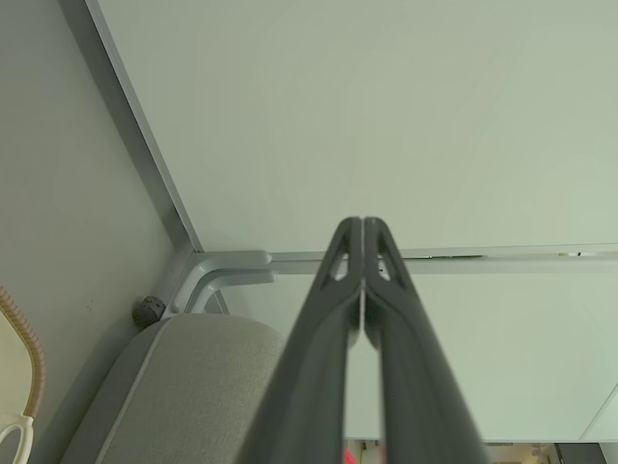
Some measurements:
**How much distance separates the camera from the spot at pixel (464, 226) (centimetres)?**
The estimated depth of the spot at pixel (464, 226) from the camera is 81.4 cm.

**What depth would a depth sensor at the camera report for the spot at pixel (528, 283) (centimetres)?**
The spot at pixel (528, 283) is at a depth of 88.6 cm.

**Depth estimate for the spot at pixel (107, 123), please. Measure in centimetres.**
From where the picture was taken, the spot at pixel (107, 123) is about 75.4 cm away.

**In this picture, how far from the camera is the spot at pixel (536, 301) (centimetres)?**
From the viewpoint of this photo, the spot at pixel (536, 301) is 92.4 cm away.

